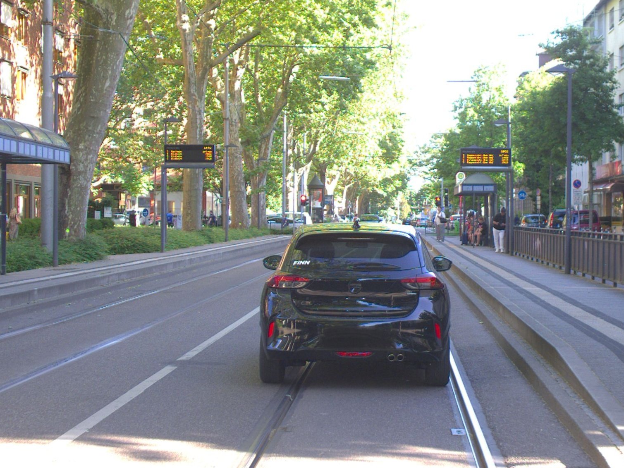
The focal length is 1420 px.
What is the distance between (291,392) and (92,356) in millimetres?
3810

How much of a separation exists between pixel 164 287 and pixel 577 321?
14.4 metres

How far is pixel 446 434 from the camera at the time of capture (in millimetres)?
10025

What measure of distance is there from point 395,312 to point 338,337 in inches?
20.4

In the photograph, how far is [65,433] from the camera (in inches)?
384

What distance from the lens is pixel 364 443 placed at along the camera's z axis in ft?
31.0

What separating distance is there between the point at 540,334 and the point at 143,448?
7230 mm

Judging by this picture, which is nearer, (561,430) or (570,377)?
(561,430)

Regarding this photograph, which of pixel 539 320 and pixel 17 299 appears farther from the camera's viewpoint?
pixel 17 299

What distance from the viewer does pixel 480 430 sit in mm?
10359

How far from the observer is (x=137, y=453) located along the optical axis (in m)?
9.01

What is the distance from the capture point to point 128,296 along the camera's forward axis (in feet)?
84.6

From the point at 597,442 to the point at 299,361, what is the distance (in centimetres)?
337

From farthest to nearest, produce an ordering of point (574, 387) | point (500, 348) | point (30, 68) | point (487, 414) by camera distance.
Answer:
point (30, 68)
point (500, 348)
point (574, 387)
point (487, 414)

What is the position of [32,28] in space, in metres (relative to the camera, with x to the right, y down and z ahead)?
(-14.69, -10.74, 74.84)

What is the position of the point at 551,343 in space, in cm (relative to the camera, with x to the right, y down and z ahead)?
(238, 108, 1405)

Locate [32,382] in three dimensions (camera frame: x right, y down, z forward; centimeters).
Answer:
(-255, 134, 1300)

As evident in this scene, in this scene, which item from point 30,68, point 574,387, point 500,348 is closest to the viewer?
point 574,387

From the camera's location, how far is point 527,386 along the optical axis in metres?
12.4

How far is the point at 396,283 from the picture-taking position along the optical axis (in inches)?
463

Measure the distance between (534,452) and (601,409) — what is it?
4.73 ft

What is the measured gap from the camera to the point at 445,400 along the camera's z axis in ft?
38.8

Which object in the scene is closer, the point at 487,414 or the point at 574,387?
the point at 487,414
